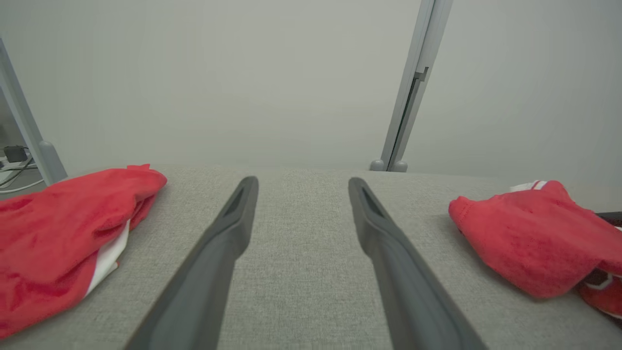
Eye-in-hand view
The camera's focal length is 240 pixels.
For this image, determine the depth of the grey upright post near (411,97).
Answer:
0.626 m
depth check: point (137,297) vs point (212,78), which is farther
Answer:
Point (212,78)
How far into the scene is point (190,67), counting from the camera?
Answer:
0.571 m
At what distance from the camera does point (305,100) appear?
Answer:
0.613 m
the depth at point (516,81)?
Answer:
0.587 m
